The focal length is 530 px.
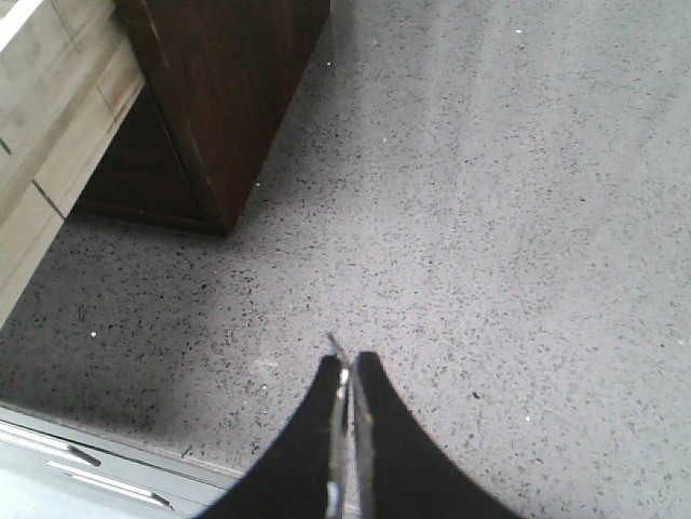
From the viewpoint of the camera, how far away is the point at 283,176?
0.358 metres

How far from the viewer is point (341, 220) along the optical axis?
336 mm

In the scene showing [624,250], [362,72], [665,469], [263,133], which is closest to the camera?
[665,469]

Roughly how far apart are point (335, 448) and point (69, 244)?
307mm

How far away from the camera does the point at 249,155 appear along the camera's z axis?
33.6 cm

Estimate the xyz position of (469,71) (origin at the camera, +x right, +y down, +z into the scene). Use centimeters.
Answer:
(9.4, -13.8, 41.6)

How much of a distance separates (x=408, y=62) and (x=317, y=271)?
0.209 metres

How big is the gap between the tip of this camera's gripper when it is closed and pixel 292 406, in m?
0.163

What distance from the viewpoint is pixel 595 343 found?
0.929 feet

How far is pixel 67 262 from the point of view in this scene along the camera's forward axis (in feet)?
1.062

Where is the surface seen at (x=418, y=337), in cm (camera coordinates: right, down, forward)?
(3.7, 4.9, 28.8)

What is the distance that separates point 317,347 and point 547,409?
121 millimetres

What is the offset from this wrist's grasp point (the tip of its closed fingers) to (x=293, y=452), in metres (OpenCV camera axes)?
(-0.009, -0.002, -0.040)

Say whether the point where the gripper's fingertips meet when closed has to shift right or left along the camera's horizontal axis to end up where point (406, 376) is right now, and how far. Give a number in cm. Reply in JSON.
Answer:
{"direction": "right", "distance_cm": 2.9}

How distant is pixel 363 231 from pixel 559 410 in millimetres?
147

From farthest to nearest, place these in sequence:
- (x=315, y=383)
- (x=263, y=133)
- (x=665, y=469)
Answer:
(x=263, y=133) > (x=665, y=469) > (x=315, y=383)

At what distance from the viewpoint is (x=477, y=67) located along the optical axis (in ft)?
1.377

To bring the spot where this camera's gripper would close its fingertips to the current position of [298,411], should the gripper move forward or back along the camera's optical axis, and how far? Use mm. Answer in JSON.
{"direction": "back", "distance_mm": 28}

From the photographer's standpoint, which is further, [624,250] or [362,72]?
[362,72]

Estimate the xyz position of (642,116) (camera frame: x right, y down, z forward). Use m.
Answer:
(0.209, -0.094, 0.380)

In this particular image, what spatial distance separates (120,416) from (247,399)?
0.064 m

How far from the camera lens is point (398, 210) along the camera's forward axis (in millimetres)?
339

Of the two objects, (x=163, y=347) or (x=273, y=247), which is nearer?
(x=163, y=347)

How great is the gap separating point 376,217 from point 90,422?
0.638 ft

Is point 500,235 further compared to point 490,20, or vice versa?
point 490,20

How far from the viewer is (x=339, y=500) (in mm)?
68

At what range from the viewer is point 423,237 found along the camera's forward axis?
32.6 centimetres
